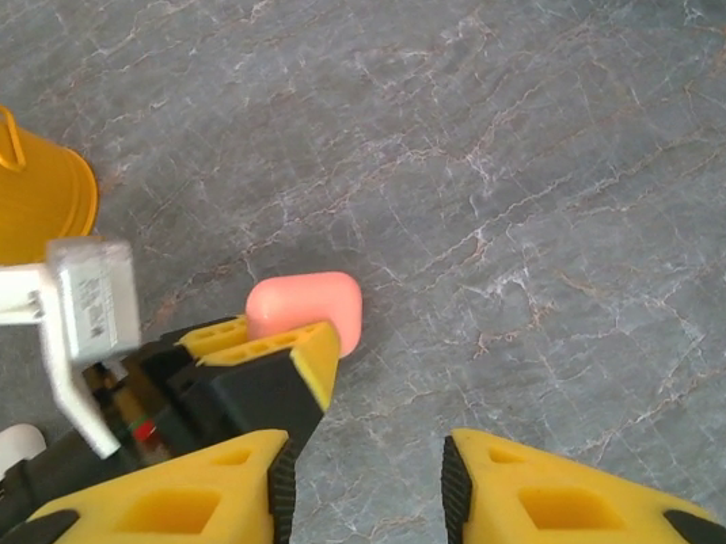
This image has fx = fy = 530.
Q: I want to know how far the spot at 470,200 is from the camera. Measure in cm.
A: 29.6
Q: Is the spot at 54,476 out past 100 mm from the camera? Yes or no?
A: yes
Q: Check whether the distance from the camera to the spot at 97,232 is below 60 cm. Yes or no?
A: yes
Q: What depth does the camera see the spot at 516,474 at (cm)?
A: 7.3
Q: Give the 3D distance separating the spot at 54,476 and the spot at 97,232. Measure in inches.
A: 8.0
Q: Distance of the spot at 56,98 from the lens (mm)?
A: 381
